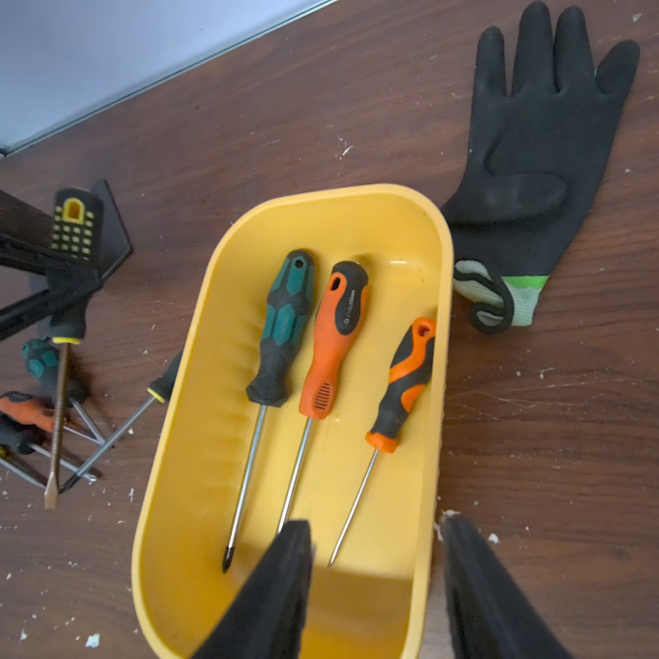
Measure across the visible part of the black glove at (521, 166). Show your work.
Real size ~ 8.6 cm
Edges: (469, 150), (596, 190)
Size in the image = sqrt((596 - 469)**2 + (190 - 150)**2) = 133 px
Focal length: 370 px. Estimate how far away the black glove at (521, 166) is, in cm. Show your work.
Depth = focal length * real size / size in the image = 370 * 8.6 / 133 = 23.9 cm
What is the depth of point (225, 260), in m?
0.258
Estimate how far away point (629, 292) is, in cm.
21.4
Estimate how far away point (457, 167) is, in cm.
28.4
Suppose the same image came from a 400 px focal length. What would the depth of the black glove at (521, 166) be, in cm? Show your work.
Depth = focal length * real size / size in the image = 400 * 8.6 / 133 = 25.9 cm
